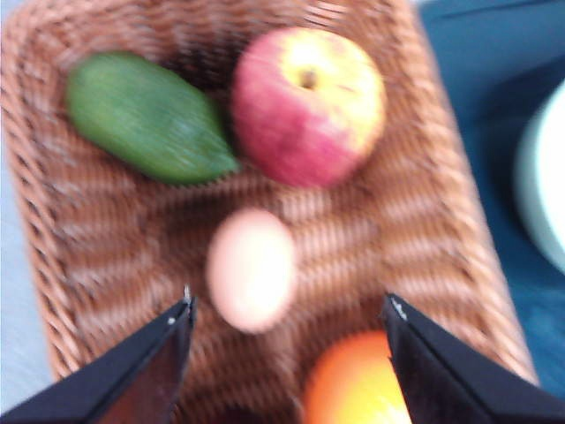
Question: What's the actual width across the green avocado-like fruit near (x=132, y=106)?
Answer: 4.7cm.

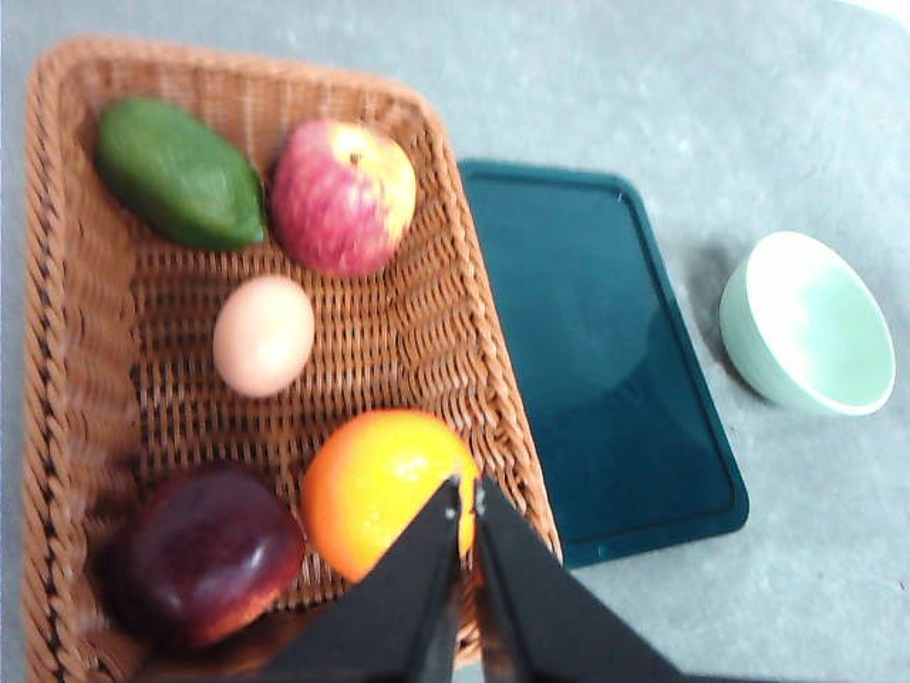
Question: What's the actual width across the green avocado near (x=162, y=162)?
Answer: 5.3cm.

